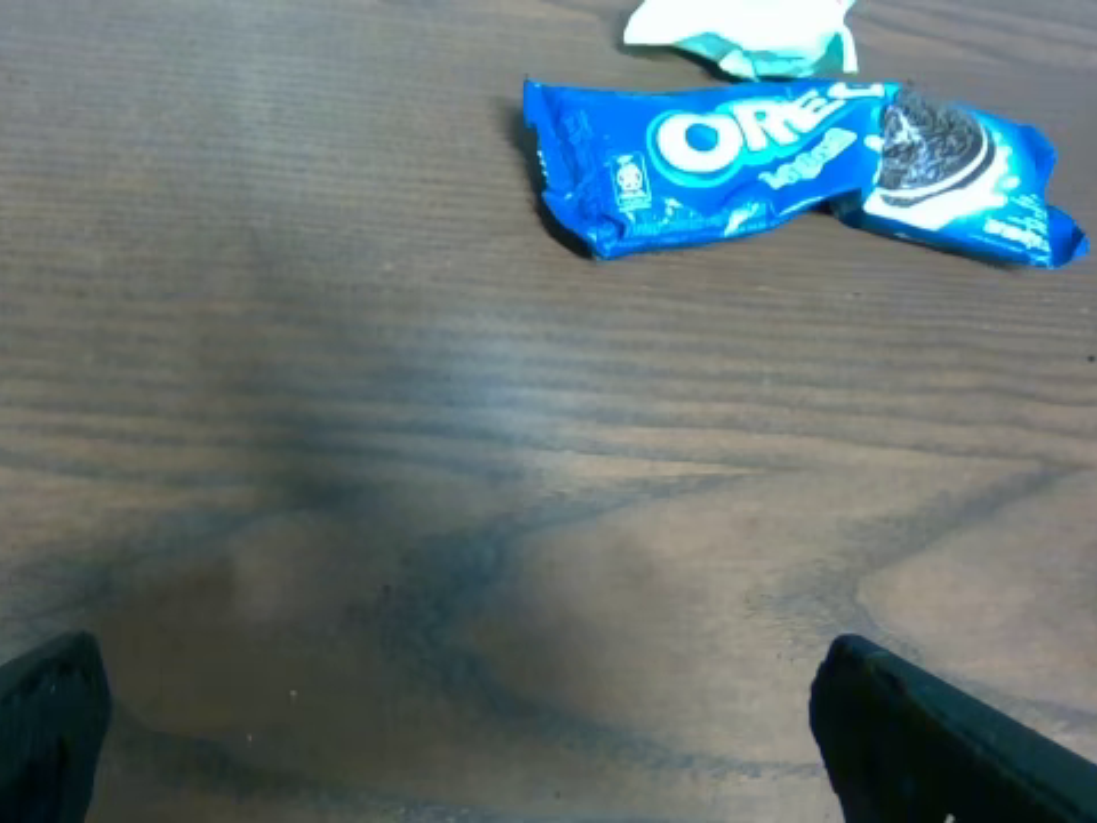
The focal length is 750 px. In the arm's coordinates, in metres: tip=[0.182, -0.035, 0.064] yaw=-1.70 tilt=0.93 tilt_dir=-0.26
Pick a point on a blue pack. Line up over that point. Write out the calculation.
Blue pack: at (686, 168)
Spot straight below the gripper: (389, 720)
Offset right in the picture ≈ 0.077 m
Offset up in the picture ≈ 0.149 m
Picture right, in the arm's axes = (cos(yaw), sin(yaw)) = (cos(-1.70), sin(-1.70)) = (-0.129, -0.992)
Picture up, in the arm's axes = (-sin(yaw), cos(yaw)) = (0.992, -0.129)
Move = offset right × picture right + offset up × picture up = 0.077 × (-0.129, -0.992) + 0.149 × (0.992, -0.129) = (0.138, -0.096) m
Target = tip + move = (0.182, -0.035) + (0.138, -0.096) = (0.320, -0.131) m
Length of the move = √(0.138² + (-0.096)²) = 0.168 m
Lined up to begin with (within 0.02 m)? 0.168 ≥ 0.02, so no
